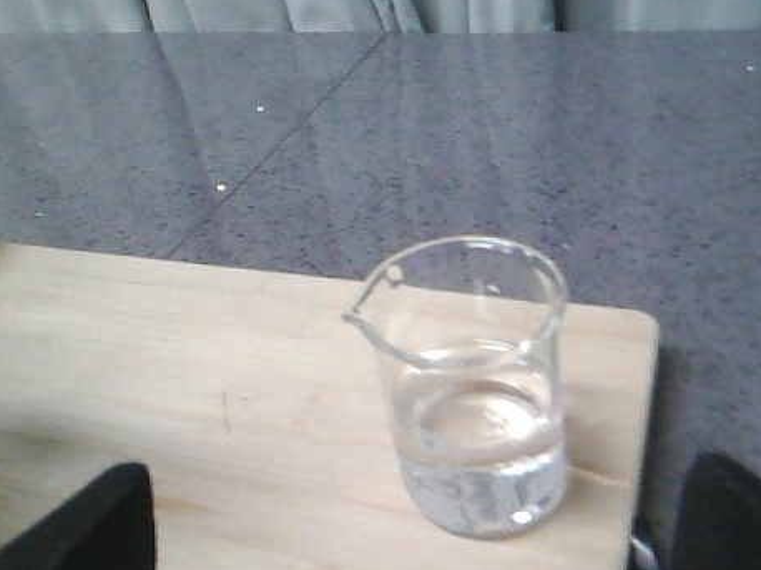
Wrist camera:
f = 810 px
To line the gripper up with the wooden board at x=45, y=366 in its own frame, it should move 131 millimetres to the left and 52 millimetres down.
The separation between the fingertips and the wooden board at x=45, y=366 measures 214 millimetres.
